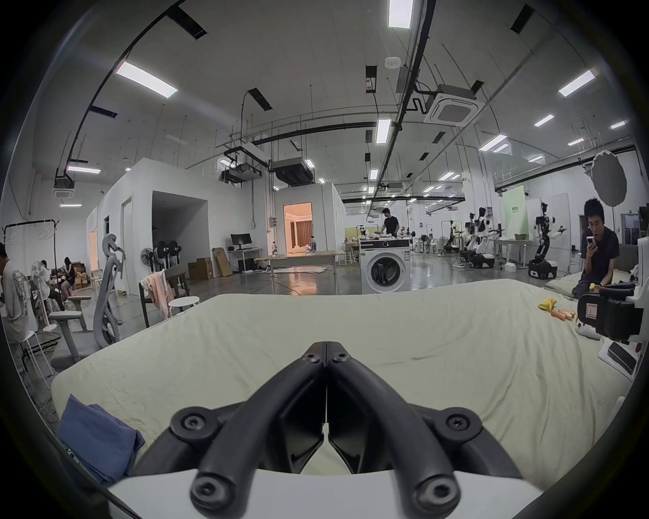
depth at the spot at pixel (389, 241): 82 inches
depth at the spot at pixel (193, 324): 25 inches
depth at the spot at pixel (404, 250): 81 inches
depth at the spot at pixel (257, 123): 210 inches
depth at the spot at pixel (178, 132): 177 inches
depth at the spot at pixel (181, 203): 176 inches
